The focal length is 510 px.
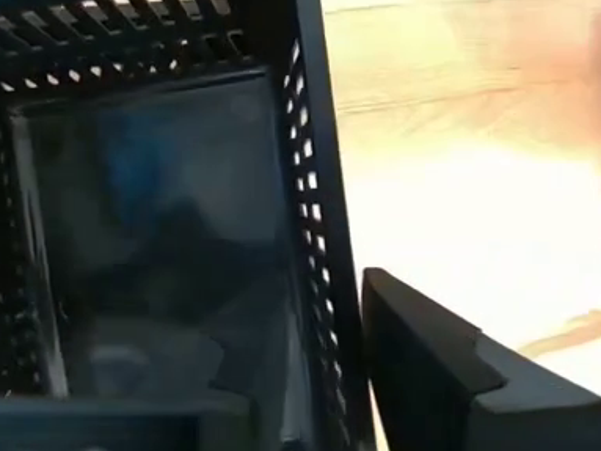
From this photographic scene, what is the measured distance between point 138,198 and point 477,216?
191 millimetres

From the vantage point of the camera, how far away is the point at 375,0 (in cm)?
25.1

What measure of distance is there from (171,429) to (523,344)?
0.32m

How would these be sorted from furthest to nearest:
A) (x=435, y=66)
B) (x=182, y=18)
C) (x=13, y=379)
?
(x=435, y=66)
(x=13, y=379)
(x=182, y=18)

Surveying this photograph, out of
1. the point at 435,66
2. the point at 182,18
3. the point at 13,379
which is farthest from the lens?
the point at 435,66

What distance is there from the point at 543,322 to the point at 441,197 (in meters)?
0.12

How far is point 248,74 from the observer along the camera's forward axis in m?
0.18

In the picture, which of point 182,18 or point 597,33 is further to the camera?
point 597,33

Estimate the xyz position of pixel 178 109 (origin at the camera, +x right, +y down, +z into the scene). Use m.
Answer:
(-0.045, -0.043, 0.184)

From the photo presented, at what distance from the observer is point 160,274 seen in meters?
0.19

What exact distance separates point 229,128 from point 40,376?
0.379 feet

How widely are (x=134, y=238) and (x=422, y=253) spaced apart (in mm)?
154

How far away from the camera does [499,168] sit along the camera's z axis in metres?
0.30

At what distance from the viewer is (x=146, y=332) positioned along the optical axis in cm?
19.4

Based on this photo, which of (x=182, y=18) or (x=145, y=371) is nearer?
(x=182, y=18)

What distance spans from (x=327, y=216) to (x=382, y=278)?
1.7 centimetres

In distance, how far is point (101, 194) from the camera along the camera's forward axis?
18.7cm

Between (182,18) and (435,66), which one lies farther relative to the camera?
(435,66)

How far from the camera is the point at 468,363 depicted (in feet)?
0.23

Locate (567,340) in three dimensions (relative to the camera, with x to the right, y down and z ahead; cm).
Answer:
(17.2, 7.4, 33.5)

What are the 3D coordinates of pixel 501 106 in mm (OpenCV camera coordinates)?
(115, -69, 296)

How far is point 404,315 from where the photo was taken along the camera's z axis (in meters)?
0.09

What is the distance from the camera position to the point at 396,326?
8.4cm
